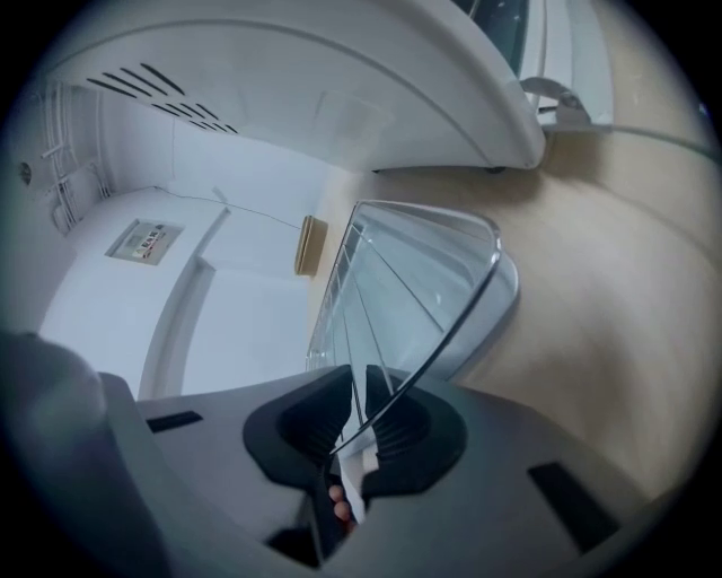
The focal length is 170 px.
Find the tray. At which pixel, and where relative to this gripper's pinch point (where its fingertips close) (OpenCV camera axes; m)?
[496,304], offset (0.096, -0.041, -0.015)

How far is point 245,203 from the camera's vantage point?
1.330 metres

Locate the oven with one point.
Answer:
[339, 92]

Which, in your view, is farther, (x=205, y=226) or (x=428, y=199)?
(x=205, y=226)

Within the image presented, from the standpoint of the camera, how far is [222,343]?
82.0cm

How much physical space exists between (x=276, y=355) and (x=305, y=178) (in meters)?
1.400

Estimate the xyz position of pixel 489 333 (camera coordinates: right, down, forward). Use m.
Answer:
(0.086, 0.032, 0.094)

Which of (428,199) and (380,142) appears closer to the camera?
(380,142)

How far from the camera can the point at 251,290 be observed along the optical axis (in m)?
1.118

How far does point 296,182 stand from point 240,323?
1.215m

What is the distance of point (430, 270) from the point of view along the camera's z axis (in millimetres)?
130

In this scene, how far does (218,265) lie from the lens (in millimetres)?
1056

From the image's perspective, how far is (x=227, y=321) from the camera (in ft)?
2.989

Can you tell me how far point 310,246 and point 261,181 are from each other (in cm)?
135.7

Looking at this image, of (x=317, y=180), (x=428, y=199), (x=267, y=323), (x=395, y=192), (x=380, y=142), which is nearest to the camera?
(x=380, y=142)

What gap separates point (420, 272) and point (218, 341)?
116.6cm

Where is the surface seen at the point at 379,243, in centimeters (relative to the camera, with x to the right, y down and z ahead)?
(2.4, -4.9, 19.2)

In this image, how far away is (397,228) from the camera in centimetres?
15.9

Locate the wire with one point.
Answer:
[436,349]

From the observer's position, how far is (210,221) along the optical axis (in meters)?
1.098
